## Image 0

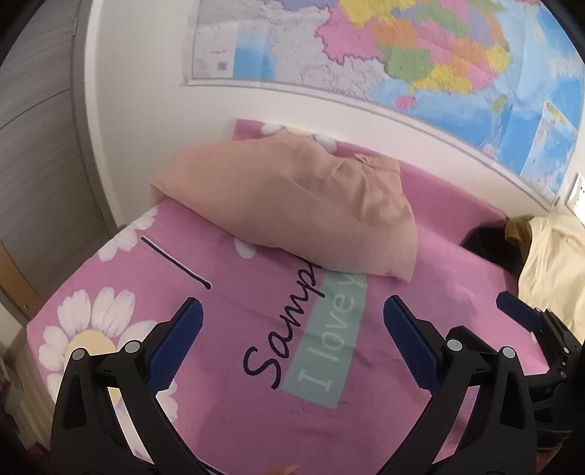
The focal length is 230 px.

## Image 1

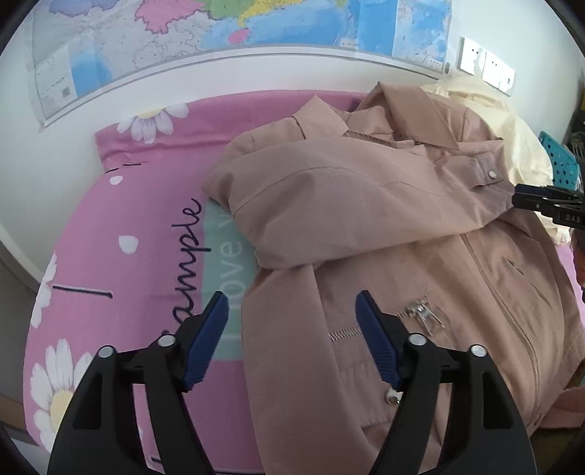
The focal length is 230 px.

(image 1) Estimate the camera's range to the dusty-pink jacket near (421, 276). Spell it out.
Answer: Eighteen centimetres.
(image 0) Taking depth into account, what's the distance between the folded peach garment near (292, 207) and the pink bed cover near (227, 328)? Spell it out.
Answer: Fifteen centimetres.
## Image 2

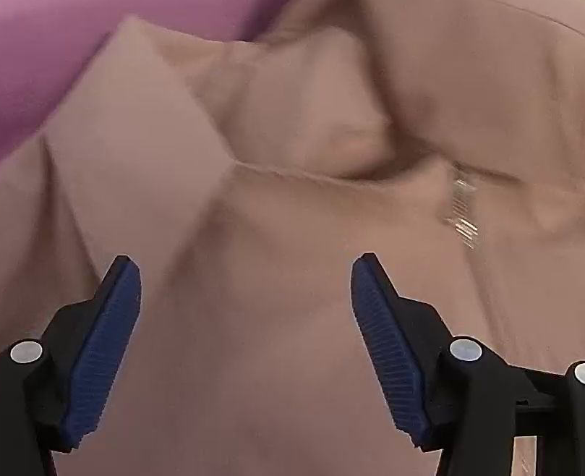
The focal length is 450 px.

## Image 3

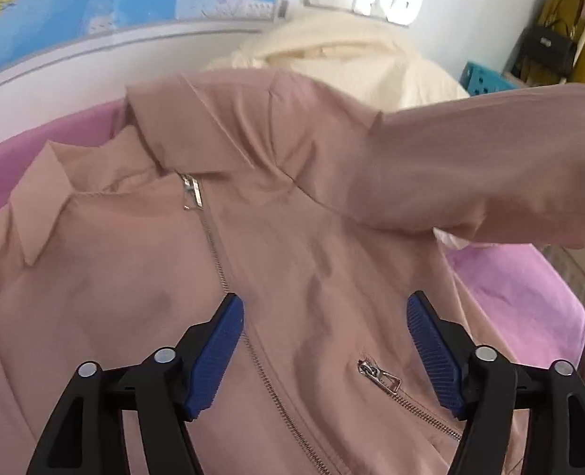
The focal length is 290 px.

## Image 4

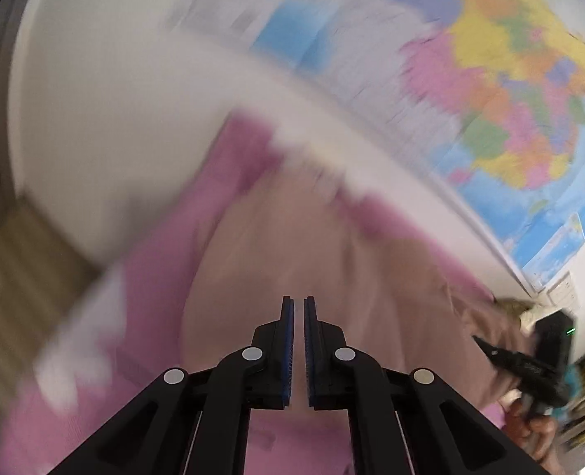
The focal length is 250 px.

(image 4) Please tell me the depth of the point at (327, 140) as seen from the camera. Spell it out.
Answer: Thirty-four centimetres.
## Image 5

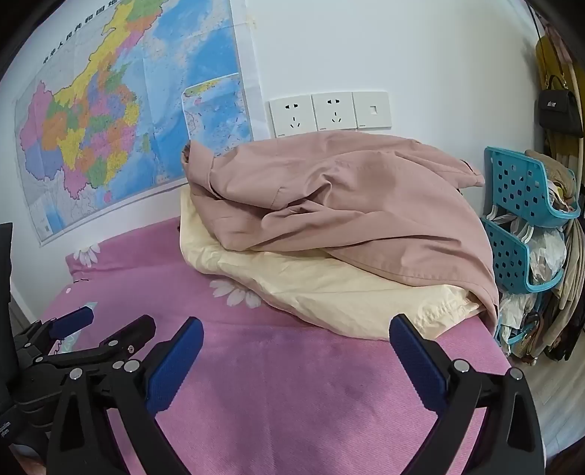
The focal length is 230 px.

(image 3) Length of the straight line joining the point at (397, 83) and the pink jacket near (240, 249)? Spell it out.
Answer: Twenty-eight centimetres.
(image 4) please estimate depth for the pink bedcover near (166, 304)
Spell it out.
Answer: Eighteen centimetres.
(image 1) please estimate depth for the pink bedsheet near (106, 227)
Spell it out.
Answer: Twenty-three centimetres.
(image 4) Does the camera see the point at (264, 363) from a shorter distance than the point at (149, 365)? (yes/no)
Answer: Yes.
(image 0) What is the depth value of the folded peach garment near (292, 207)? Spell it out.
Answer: Twenty-seven centimetres.
